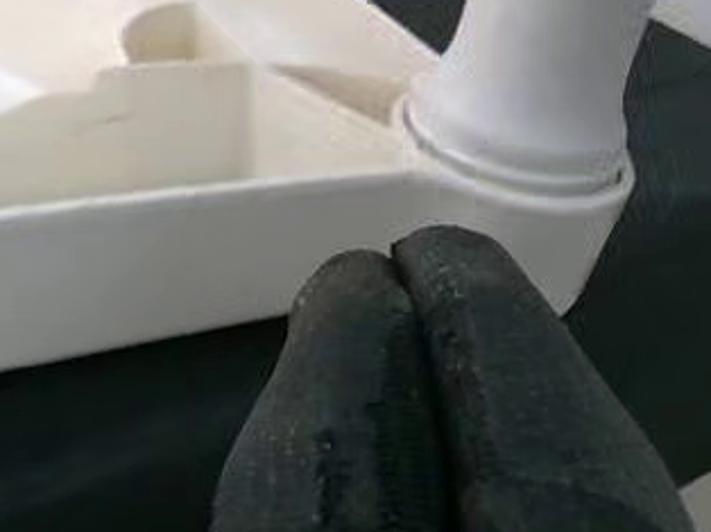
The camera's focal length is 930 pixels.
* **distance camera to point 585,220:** 191 millimetres
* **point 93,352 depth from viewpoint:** 179 millimetres
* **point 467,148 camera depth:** 183 millimetres
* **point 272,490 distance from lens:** 63 millimetres
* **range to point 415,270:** 85 millimetres
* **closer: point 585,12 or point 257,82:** Point 585,12
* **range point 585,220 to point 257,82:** 78 millimetres
